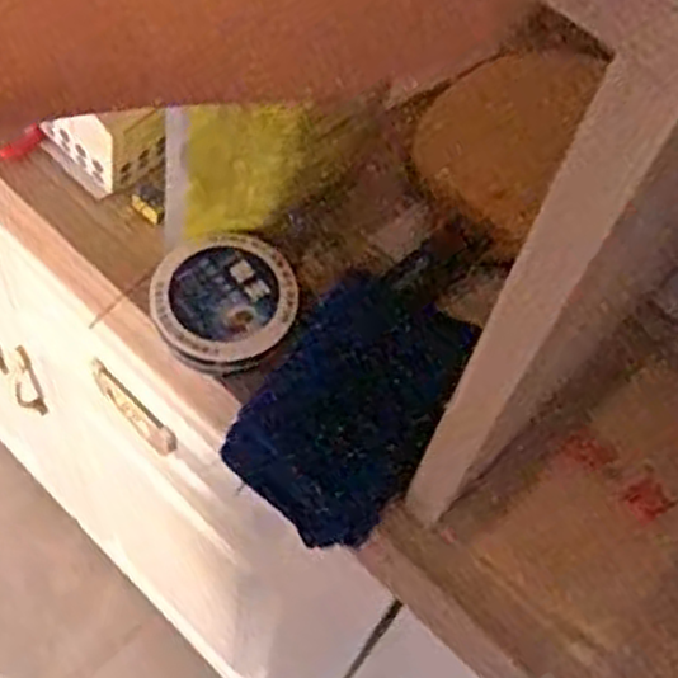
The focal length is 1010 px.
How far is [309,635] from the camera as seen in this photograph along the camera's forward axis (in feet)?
3.753

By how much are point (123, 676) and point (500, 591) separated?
40.70 inches

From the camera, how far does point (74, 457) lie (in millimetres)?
1160

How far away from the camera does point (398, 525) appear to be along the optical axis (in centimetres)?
48.7

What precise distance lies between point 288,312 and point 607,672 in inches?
8.78

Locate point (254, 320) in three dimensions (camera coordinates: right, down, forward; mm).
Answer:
(-42, -9, 503)

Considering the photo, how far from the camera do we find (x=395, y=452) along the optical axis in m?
0.494

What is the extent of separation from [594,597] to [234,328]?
0.212m

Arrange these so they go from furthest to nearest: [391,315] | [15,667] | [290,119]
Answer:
[15,667] → [391,315] → [290,119]

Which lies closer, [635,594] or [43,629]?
[635,594]

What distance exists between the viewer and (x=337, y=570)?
45.08 inches

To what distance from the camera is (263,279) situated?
0.515m

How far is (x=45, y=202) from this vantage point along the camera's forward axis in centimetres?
59.3

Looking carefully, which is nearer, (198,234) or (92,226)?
(198,234)

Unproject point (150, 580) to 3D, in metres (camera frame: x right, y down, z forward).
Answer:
(-0.225, 0.289, 1.187)

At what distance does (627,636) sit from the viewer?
18.96 inches

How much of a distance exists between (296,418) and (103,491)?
2.417ft

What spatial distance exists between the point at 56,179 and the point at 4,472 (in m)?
1.008

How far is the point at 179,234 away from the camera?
510 mm

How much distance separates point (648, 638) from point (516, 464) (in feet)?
0.320

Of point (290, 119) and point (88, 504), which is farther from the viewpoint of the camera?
point (88, 504)

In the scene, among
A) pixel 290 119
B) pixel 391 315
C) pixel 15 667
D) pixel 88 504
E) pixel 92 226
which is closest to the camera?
pixel 290 119

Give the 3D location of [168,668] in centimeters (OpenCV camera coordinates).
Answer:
(-23.7, 45.8, 138.0)
